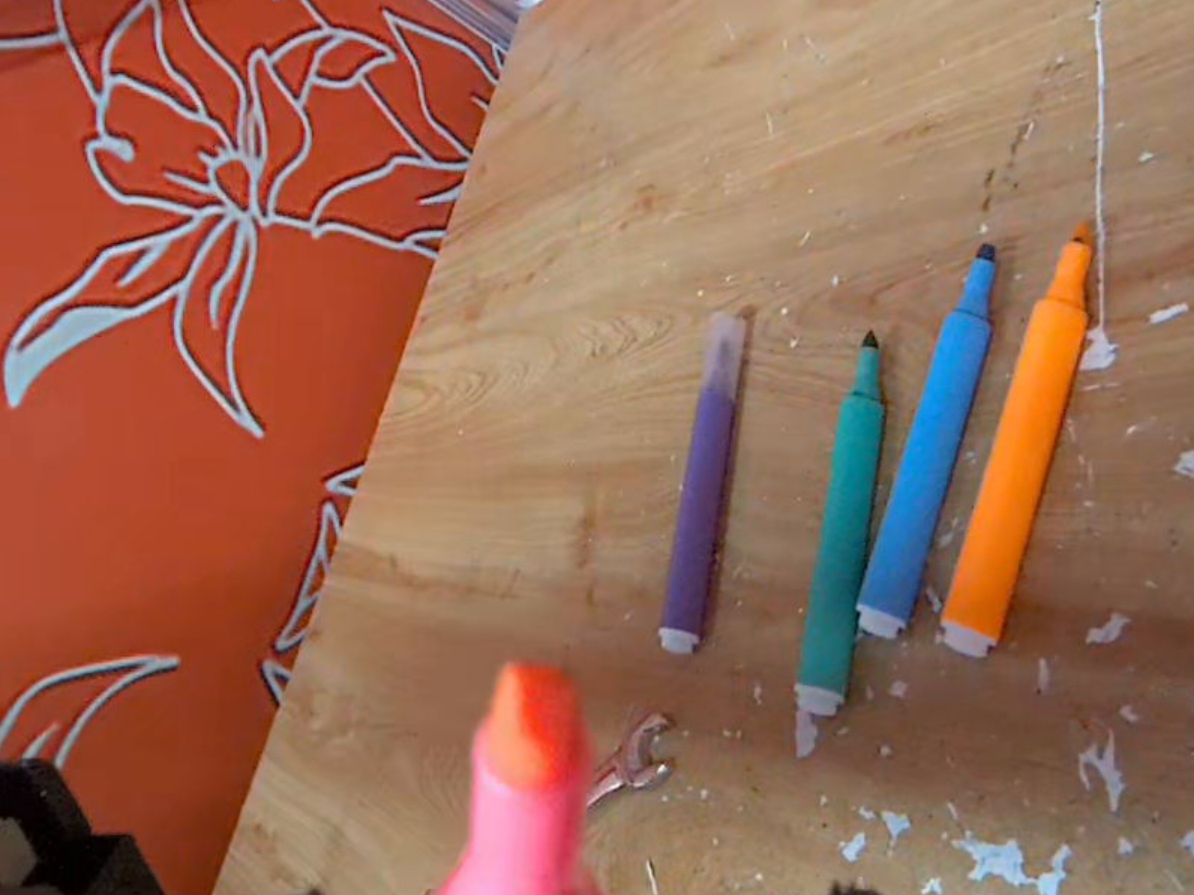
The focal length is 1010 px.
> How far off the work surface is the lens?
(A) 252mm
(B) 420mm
(A)
